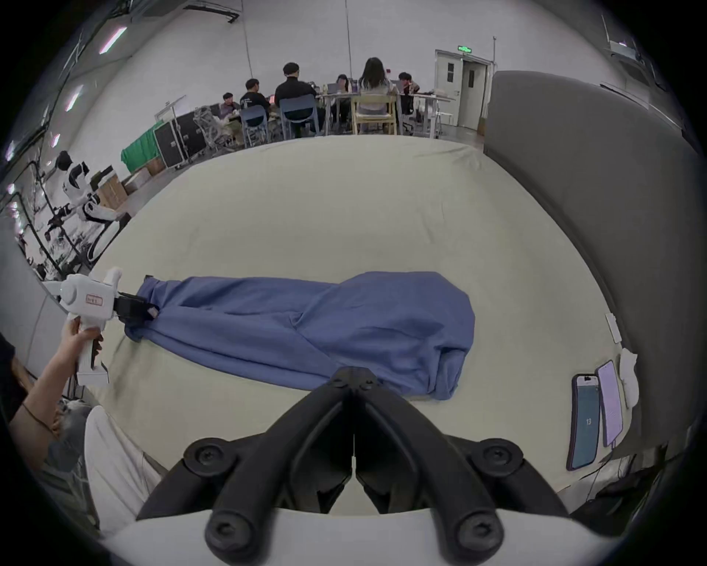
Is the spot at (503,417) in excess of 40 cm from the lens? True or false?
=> False.
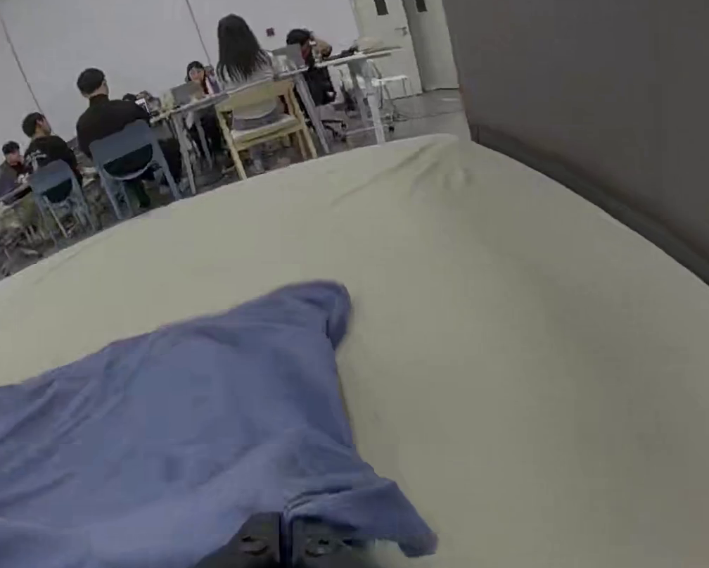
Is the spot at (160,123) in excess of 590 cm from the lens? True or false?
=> False.
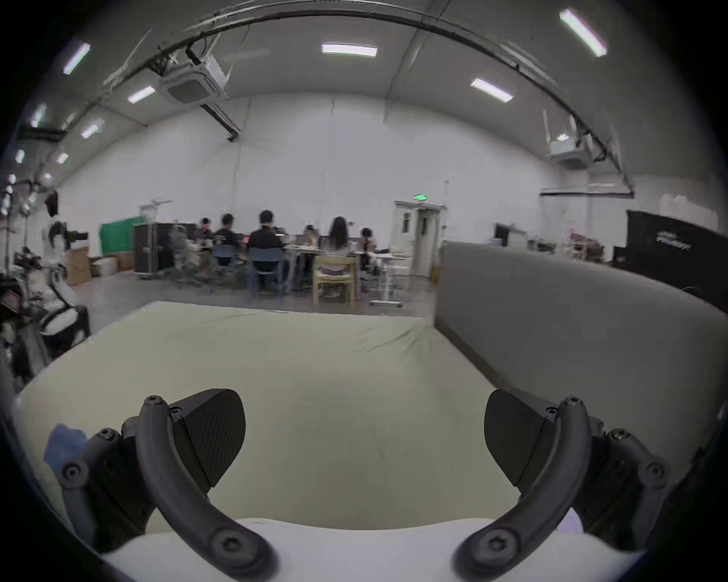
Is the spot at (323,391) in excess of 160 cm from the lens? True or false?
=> False.
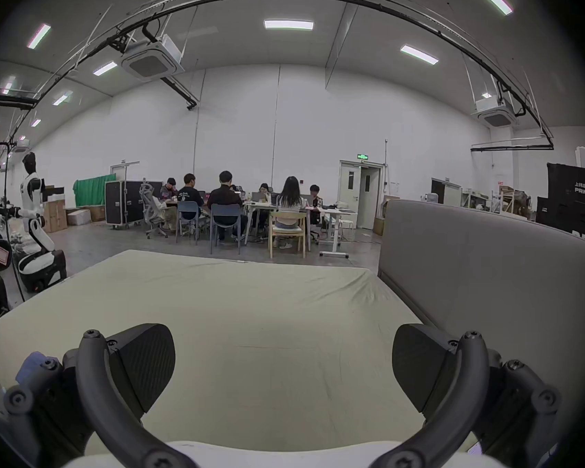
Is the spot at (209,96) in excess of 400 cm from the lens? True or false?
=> True.
